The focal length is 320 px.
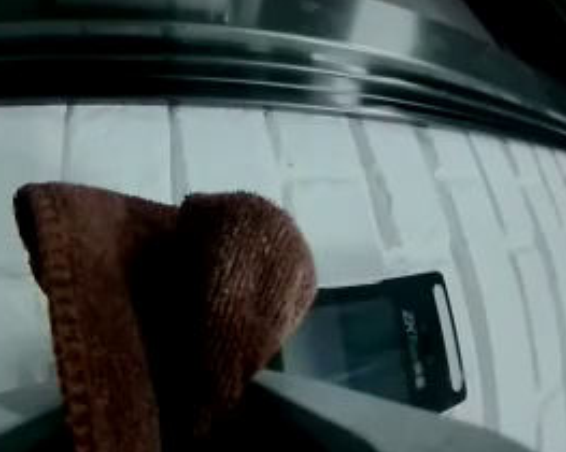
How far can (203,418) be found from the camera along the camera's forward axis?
0.240 ft

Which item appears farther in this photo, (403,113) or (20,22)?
(403,113)

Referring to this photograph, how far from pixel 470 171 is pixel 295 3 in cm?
19.4

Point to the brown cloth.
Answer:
(166, 295)

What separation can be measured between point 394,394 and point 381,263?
0.252 feet

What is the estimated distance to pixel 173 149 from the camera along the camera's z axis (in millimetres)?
168

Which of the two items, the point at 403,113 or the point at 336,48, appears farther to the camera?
the point at 403,113

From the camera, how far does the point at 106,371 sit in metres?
0.060

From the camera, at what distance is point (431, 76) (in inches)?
9.27

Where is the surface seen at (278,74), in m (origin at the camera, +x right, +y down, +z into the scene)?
(0.001, -0.092, 0.191)

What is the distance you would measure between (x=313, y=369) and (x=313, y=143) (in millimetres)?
134

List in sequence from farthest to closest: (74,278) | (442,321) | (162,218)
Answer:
(442,321) → (162,218) → (74,278)

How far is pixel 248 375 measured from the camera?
79mm

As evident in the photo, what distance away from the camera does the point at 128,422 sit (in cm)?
6.0

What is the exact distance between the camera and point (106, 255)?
7.6 cm

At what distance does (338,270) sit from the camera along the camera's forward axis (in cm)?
18.7

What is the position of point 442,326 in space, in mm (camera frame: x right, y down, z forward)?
(85, 52, 172)

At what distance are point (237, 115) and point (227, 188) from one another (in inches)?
2.04
